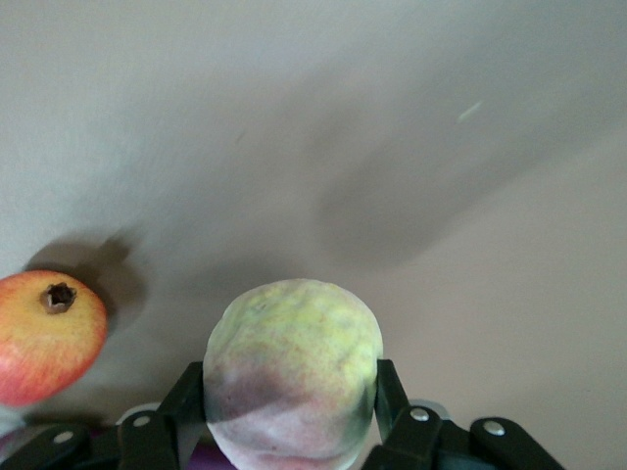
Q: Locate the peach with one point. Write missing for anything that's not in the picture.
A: (292, 377)
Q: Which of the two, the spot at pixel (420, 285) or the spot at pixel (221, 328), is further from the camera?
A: the spot at pixel (420, 285)
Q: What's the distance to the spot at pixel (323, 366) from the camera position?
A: 132mm
